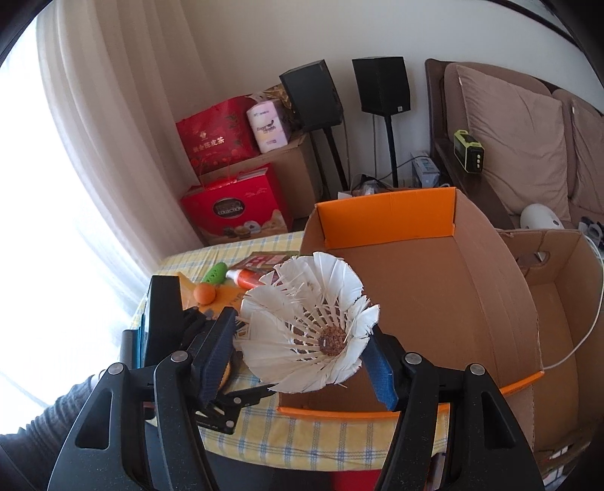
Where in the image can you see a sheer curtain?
(94, 125)

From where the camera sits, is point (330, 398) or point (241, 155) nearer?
point (330, 398)

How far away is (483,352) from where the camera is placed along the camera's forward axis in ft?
0.64

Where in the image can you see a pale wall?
(234, 45)

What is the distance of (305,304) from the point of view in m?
0.11

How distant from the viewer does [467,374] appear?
0.06 metres

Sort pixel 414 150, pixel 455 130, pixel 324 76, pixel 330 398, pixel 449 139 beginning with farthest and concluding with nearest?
pixel 414 150
pixel 449 139
pixel 455 130
pixel 324 76
pixel 330 398

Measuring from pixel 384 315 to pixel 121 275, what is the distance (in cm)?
63.5

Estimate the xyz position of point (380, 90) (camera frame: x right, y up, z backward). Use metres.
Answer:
(0.282, 0.535, -0.605)

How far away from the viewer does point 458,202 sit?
0.30 meters

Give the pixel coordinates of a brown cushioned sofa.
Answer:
(521, 140)

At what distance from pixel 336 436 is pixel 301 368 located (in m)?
0.18

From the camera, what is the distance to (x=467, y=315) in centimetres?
23.9

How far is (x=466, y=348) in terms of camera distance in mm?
209

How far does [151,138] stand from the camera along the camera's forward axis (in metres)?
0.54

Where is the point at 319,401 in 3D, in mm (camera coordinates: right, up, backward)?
(27, -174, -228)

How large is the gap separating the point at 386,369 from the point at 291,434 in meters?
0.22

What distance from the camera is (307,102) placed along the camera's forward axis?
0.63 m

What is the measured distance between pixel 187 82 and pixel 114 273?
0.74 m

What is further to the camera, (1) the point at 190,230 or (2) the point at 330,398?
(1) the point at 190,230
